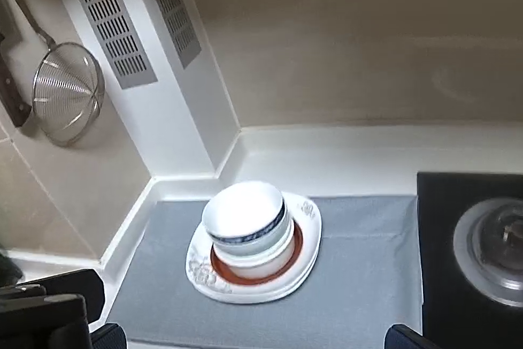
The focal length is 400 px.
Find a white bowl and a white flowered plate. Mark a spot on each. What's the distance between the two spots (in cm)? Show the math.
White bowl: at (245, 211), depth ≈ 57.6 cm
White flowered plate: at (201, 274), depth ≈ 62.4 cm
Difference across the image ≈ 12.0 cm
Depth difference = 62.4 - 57.6 = 4.8 cm
Total distance = sqrt(difference across the image^2 + depth difference^2) = sqrt(12.0^2 + 4.8^2) = 12.9 cm
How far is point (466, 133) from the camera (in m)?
0.680
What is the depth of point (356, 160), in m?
0.755
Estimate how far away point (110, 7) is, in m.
0.532
